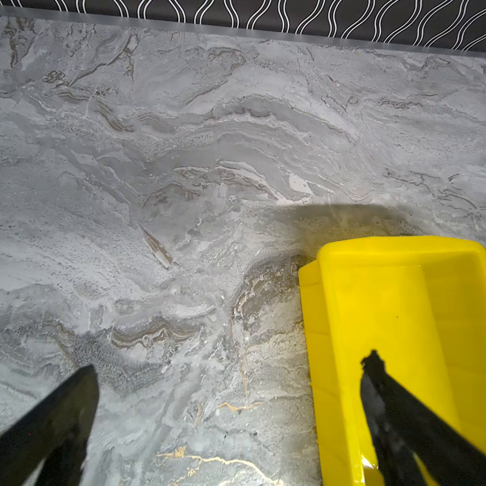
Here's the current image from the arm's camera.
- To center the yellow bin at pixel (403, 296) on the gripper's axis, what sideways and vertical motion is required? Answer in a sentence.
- You'd move 20.1 centimetres right and 11.9 centimetres down.
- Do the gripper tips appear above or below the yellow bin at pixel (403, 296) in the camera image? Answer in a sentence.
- In the camera image, the gripper tips are below the yellow bin at pixel (403, 296).
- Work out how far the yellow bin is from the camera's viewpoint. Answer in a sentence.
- The camera is 32.0 centimetres from the yellow bin.
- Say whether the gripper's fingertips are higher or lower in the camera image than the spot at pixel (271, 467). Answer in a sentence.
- In the camera image, the gripper's fingertips appear higher than the spot at pixel (271, 467).
